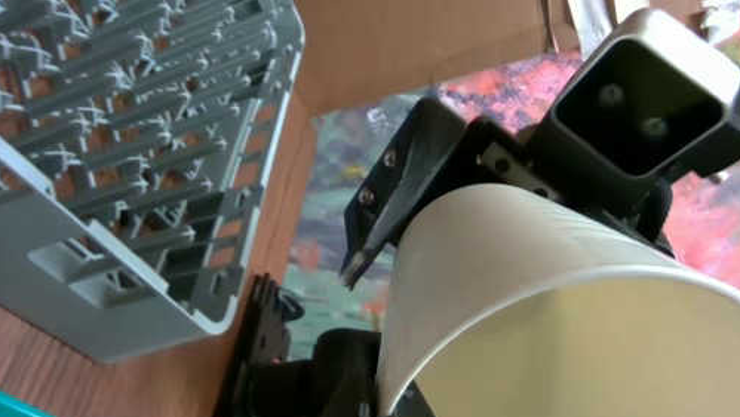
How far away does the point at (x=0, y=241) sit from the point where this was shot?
26 cm
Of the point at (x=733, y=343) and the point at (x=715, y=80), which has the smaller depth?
the point at (x=733, y=343)
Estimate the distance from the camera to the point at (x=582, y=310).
13 cm
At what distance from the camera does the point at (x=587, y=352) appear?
13 cm
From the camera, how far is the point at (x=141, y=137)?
43 cm
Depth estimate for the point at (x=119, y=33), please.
42 cm
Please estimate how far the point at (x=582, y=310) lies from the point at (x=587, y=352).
1 cm
